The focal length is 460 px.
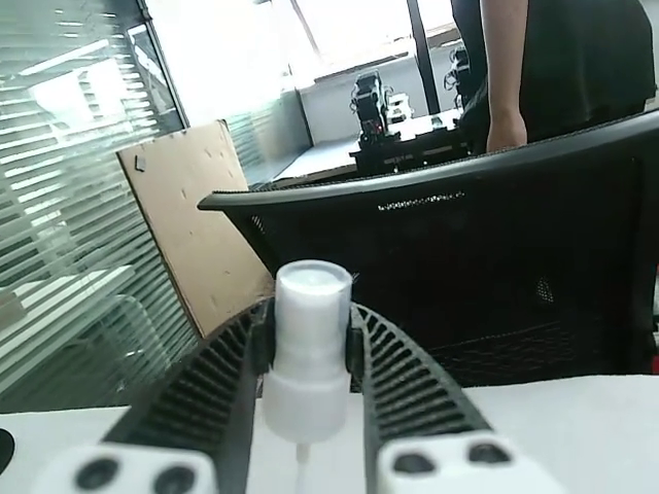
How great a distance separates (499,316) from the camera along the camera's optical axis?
0.572 meters

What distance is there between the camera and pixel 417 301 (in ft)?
1.894

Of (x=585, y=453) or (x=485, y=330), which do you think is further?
(x=485, y=330)

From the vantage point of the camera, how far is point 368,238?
530mm

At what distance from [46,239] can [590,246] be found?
3.022 feet

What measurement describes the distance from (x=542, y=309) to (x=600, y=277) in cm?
7.3

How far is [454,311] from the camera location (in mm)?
579

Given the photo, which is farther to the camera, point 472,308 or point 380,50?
point 380,50

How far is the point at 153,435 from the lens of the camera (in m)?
0.083

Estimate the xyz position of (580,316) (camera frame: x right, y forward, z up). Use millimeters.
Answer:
(288, 556, -82)

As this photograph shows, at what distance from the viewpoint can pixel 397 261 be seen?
21.35 inches

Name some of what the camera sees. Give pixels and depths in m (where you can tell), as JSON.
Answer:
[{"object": "thin tube", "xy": [302, 459]}, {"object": "black chair", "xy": [514, 268], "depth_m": 0.522}]

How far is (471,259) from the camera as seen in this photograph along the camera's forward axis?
1.718 feet

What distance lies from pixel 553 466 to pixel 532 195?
245mm

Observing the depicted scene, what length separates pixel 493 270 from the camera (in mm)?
529

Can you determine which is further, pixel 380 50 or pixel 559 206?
pixel 380 50

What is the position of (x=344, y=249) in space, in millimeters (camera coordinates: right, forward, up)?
(7, 544, -2)

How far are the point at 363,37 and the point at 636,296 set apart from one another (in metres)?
1.955
